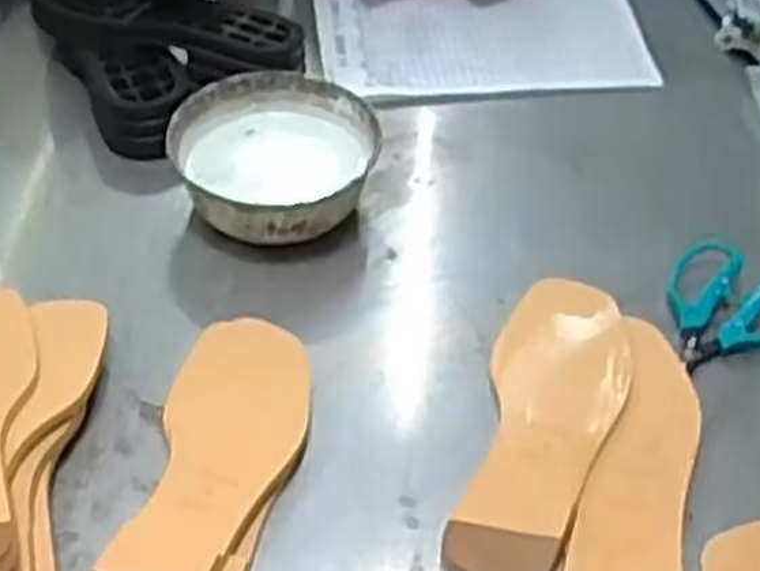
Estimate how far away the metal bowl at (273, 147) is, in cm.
79.9
